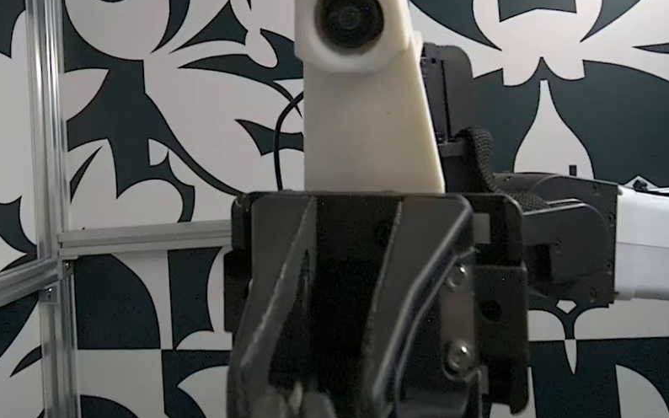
**Question:** I'd like the distance from the camera to pixel (4, 245).
Options: 28.1 inches | 14.6 inches
**Answer:** 28.1 inches

**Question:** How much depth separates pixel (441, 311) from pixel (610, 174)?
Options: 80.3 inches | 22.1 inches | 153.0 inches | 42.1 inches
**Answer:** 22.1 inches

**Question:** Check: pixel (387, 200) nearer than 15 inches to camera?
Options: Yes | No
**Answer:** Yes

**Question:** depth of pixel (139, 382)
Options: 20.6 inches | 32.2 inches
**Answer:** 32.2 inches

**Question:** Guess how far pixel (344, 351) is from the lens.
Options: 4.7 inches | 7.7 inches
**Answer:** 7.7 inches

**Question:** What's the depth to pixel (131, 144)?
Options: 30.9 inches | 64.5 inches
**Answer:** 30.9 inches

